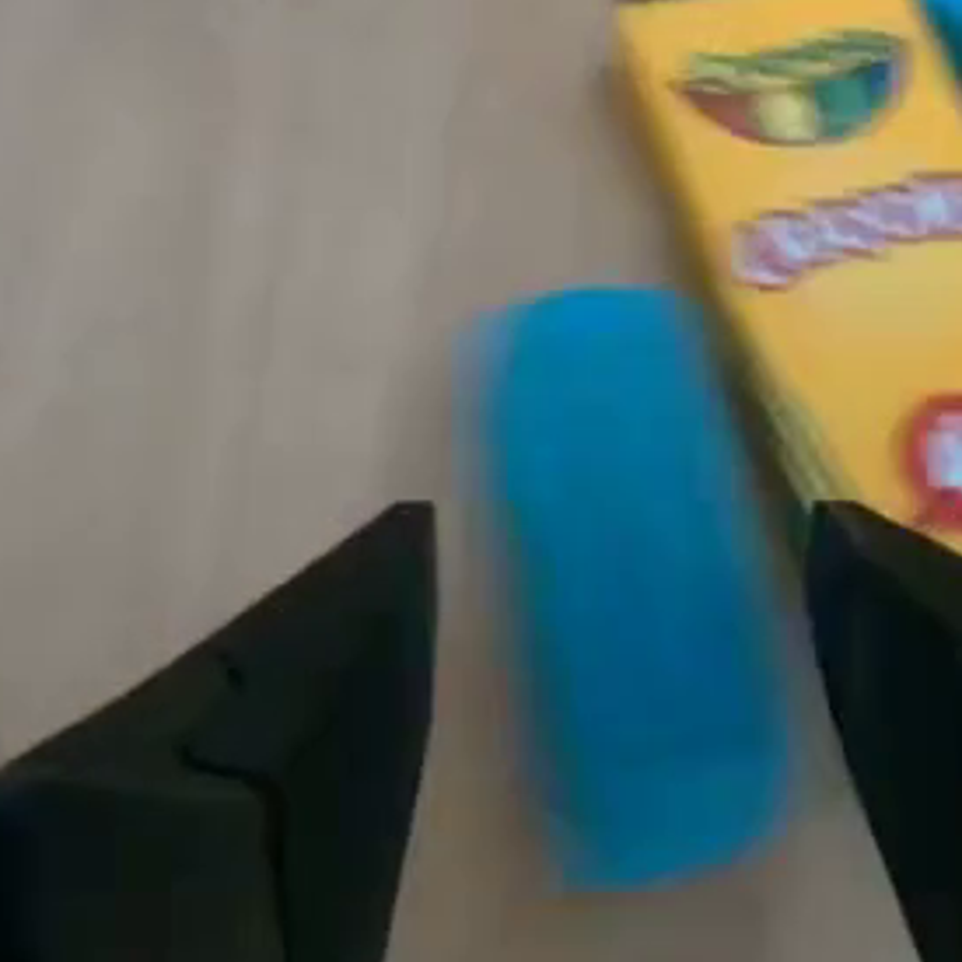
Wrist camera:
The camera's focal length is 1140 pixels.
With the blue eraser at (610, 589) as the goal, is the required motion of the crayon box at (907, 348) to the left or to the right in the image?
=> left
Is the blue eraser at (610, 589) too wide for the fingers, given they open to 6cm?
=> no
If the blue eraser at (610, 589) were slid to the crayon box at (907, 348), which way would it move in the image, down or up?
=> up
